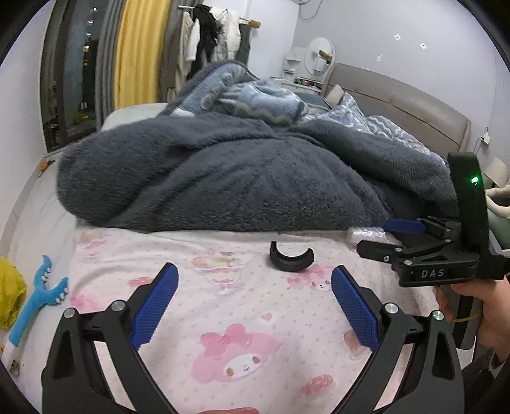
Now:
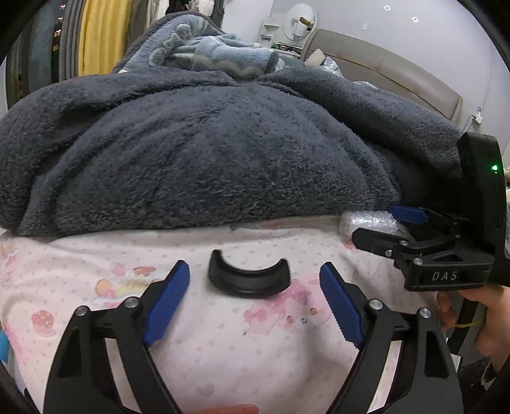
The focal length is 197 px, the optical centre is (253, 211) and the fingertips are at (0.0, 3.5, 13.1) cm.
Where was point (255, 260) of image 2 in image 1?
[292, 252]
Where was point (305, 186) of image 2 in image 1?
[323, 209]
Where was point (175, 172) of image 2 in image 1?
[250, 197]
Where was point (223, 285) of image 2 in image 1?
[276, 262]
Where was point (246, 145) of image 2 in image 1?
[289, 184]
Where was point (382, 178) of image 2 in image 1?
[375, 204]
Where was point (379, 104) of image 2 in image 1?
[376, 150]
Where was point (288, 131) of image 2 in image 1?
[313, 175]
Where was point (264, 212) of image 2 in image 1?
[298, 224]
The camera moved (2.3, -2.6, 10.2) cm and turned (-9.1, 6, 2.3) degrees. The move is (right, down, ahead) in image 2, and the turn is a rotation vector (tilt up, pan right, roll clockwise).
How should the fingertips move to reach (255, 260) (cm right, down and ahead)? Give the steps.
Match in image 1: (292, 252)
Lens distortion: small
With the camera's turn undone = (292, 252) rotated by (9.1, -6, -2.3) degrees = (271, 219)
Parallax in y = 219 − 260 = -41 px
Pixels from centre = 219 − 211 = 8 px
Depth = (focal length × move down − pixels from centre × move ahead) ÷ parallax = (197 × (-2.6) − 8 × 10.2) ÷ (-41) = (-512.2 − 81.6) ÷ (-41) = -593.8 ÷ (-41) = 14.5 cm
Right of the camera = (x − centre x) × depth ÷ focal length = (255 − 253) × 14.5 ÷ 197 = 0.1 cm
Down from the camera = (y − centre y) × depth ÷ focal length = (260 − 211) × 14.5 ÷ 197 = 3.6 cm
From the fingertips = (right, down, depth) − fingertips = (0.1, 3.6, 14.5) − (0.0, 3.5, 13.1) = (0.1, 0.1, 1.4) cm
If I closed now, would that point be between the fingertips? maybe
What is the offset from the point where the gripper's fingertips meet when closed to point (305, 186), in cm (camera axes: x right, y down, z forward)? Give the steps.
Match in image 1: (323, 209)
Lens distortion: small
With the camera's turn undone = (323, 209) rotated by (9.1, -6, -2.3) degrees = (301, 176)
Parallax in y = 176 − 186 = -10 px
Pixels from centre = 176 − 211 = -35 px
Depth = (focal length × move down − pixels from centre × move ahead) ÷ parallax = (197 × (-2.6) − (-35) × 10.2) ÷ (-10) = (-512.2 − (-357)) ÷ (-10) = -155.2 ÷ (-10) = 15.5 cm
Right of the camera = (x − centre x) × depth ÷ focal length = (305 − 253) × 15.5 ÷ 197 = 4.1 cm
Down from the camera = (y − centre y) × depth ÷ focal length = (186 − 211) × 15.5 ÷ 197 = -2.0 cm
From the fingertips = (right, down, depth) − fingertips = (4.1, -2.0, 15.5) − (0.0, 3.5, 13.1) = (4.1, -5.5, 2.4) cm
If I closed now, would that point be between the fingertips? no
